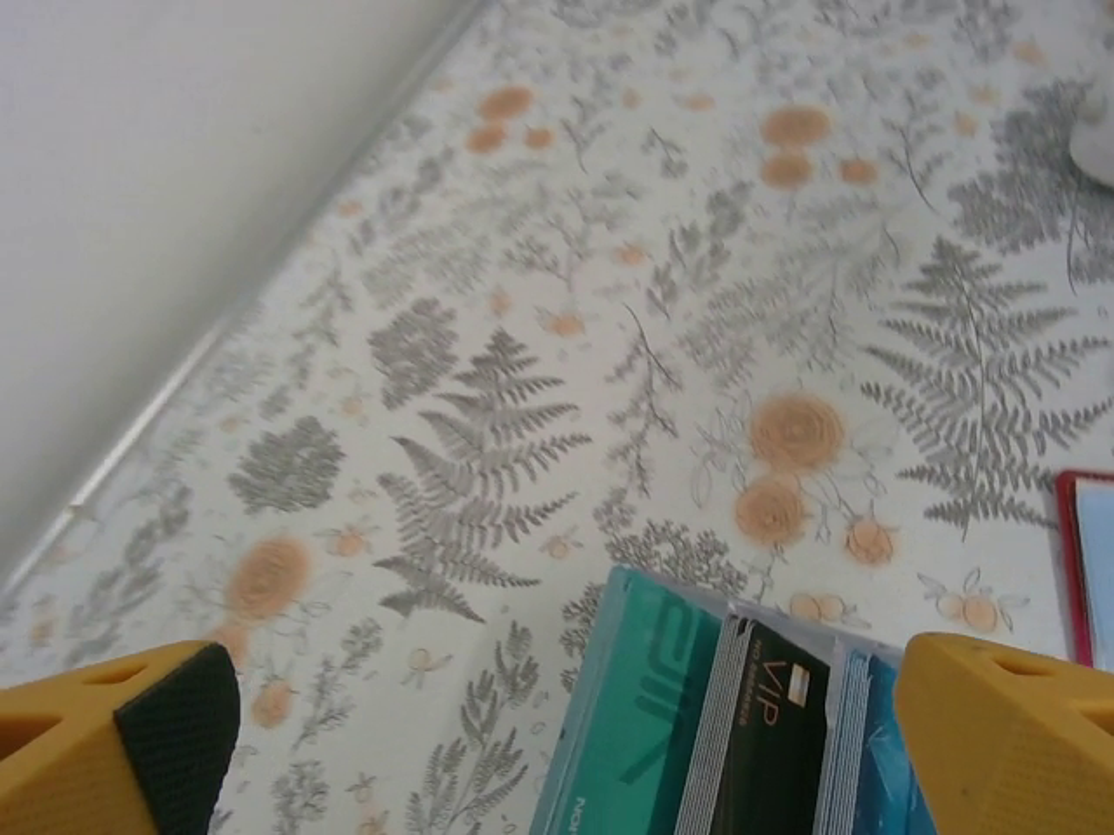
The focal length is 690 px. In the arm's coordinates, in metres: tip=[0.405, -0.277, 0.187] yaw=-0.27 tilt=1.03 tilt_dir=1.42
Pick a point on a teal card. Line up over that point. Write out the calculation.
Teal card: pixel (653, 722)
Where the gripper would land: (655, 771)
Error right in the picture ≈ 0.002 m
Error up in the picture ≈ 0.013 m
Picture right, in the arm's axes = (cos(yaw), sin(yaw)) = (cos(-0.27), sin(-0.27)) = (0.964, -0.267)
Picture up, in the arm's axes = (-sin(yaw), cos(yaw)) = (0.267, 0.964)
Move = error right × picture right + error up × picture up = 0.002 × (0.964, -0.267) + 0.013 × (0.267, 0.964) = (0.005, 0.012) m
New position = tip + move = (0.405, -0.277) + (0.005, 0.012) = (0.410, -0.265) m
Length of the move = √(0.005² + 0.012²) = 0.013 m
Lined up before the move (within 0.02 m)? 0.013 < 0.02, so yes
